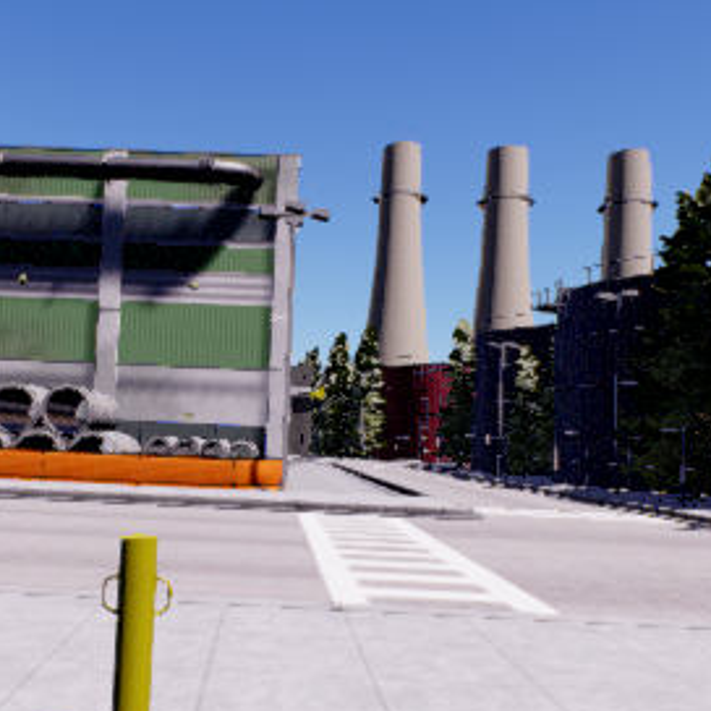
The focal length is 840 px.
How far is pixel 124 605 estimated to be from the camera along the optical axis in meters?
4.38

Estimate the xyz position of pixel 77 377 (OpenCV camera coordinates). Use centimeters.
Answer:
(-1303, 104, 3716)

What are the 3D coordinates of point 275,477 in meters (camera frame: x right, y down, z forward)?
(-3.16, 4.55, 30.77)

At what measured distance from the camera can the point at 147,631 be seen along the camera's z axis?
14.4ft

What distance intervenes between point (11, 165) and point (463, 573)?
30658 millimetres

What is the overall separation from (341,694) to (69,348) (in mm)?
34212

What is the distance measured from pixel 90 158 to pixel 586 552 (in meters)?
28.2

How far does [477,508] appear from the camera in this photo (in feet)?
97.0

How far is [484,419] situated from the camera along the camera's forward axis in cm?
7538

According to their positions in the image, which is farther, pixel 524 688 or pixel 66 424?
pixel 66 424

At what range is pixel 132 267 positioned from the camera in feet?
125

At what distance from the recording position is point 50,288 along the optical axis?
37441 mm

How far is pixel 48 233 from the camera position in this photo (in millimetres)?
37689

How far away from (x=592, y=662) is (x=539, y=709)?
1.66m

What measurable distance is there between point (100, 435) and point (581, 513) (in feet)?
57.5

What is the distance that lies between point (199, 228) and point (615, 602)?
30.2 meters

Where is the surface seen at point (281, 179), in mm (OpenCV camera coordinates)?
(-3733, -8101, 38925)

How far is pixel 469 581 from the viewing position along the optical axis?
13.1 m

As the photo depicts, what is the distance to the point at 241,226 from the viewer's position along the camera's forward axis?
38848 millimetres
